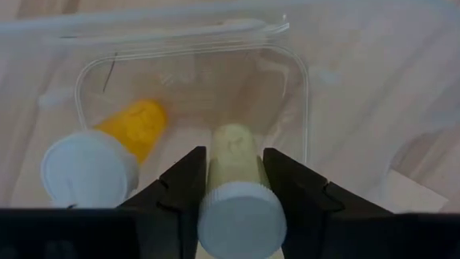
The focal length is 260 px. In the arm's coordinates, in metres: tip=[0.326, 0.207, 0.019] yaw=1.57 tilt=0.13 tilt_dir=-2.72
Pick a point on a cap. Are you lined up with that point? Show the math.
Cap: at (242, 220)
Spot straight below the gripper: (239, 162)
Offset right in the image ≈ 0.000 m
Offset up in the image ≈ -0.003 m
Image right, in the arm's axes = (cos(yaw), sin(yaw)) = (cos(1.57), sin(1.57)) = (0.001, 1.000)
Image up, in the arm's axes = (-sin(yaw), cos(yaw)) = (-1.000, 0.001)
Move = offset right × image right + offset up × image up = 0.000 × (0.001, 1.000) + (-0.003) × (-1.000, 0.001) = (0.003, 0.000) m
Target = tip + move = (0.326, 0.207) + (0.003, 0.000) = (0.329, 0.207) m
Length of the move = √(0.003² + 0.000²) = 0.003 m
Lined up (within 0.02 m)? 0.003 < 0.02, so yes
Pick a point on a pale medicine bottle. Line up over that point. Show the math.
Pale medicine bottle: at (235, 151)
Spot straight below the gripper: (239, 162)
Offset right in the image ≈ -0.002 m
Offset up in the image ≈ 0.006 m
Image right, in the arm's axes = (cos(yaw), sin(yaw)) = (cos(1.57), sin(1.57)) = (0.001, 1.000)
Image up, in the arm's axes = (-sin(yaw), cos(yaw)) = (-1.000, 0.001)
Move = offset right × image right + offset up × image up = -0.002 × (0.001, 1.000) + 0.006 × (-1.000, 0.001) = (-0.006, -0.002) m
Target = tip + move = (0.326, 0.207) + (-0.006, -0.002) = (0.320, 0.205) m
Length of the move = √((-0.006)² + (-0.002)²) = 0.006 m
Lined up already (within 0.02 m)? 0.006 < 0.02, so yes
